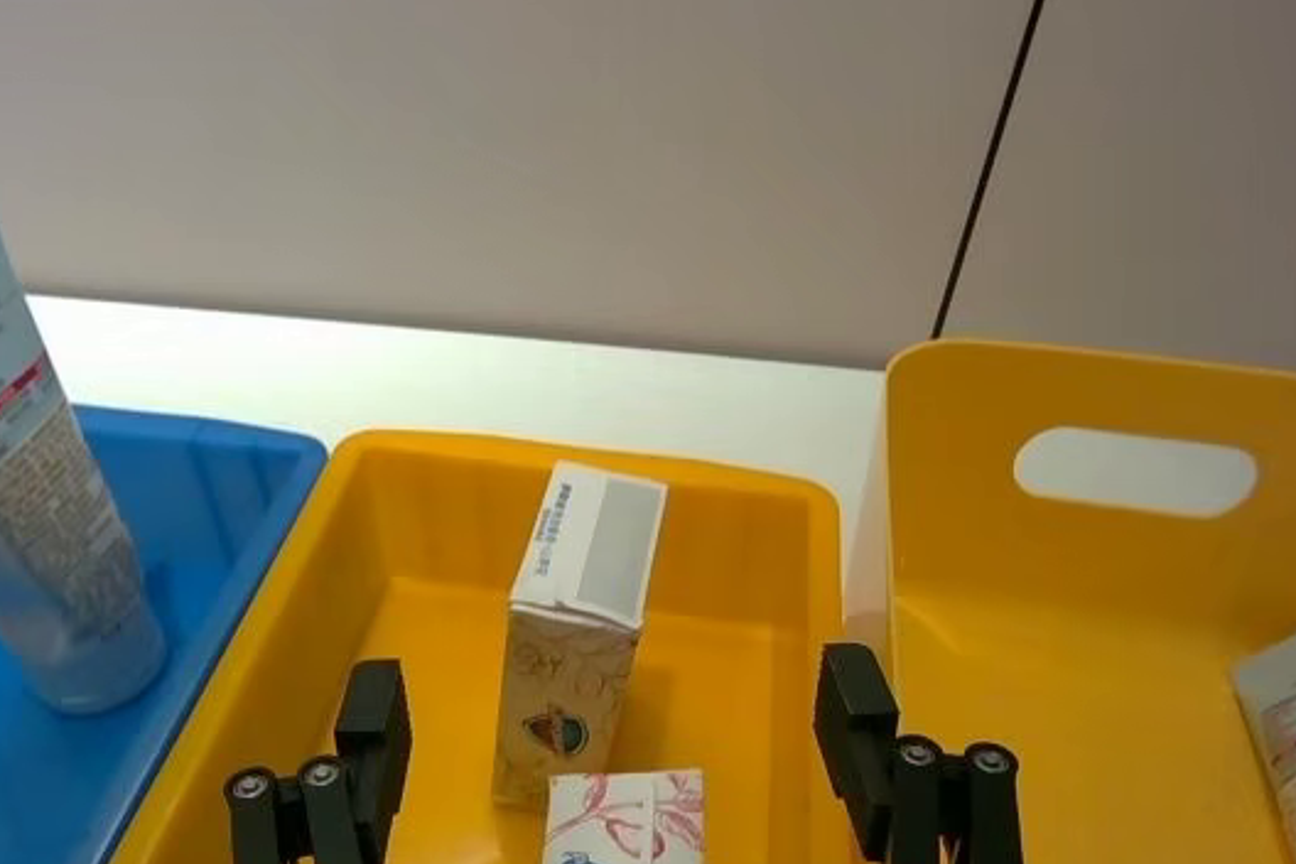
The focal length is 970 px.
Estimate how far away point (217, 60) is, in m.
0.427
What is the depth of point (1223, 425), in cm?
30.9
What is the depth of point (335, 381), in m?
0.478
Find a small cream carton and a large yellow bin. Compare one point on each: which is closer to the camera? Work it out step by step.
Small cream carton: pixel (580, 590), depth ≈ 24.5 cm
Large yellow bin: pixel (401, 558), depth ≈ 37.5 cm
Compare the depths: 24.5 < 37.5
Answer: small cream carton
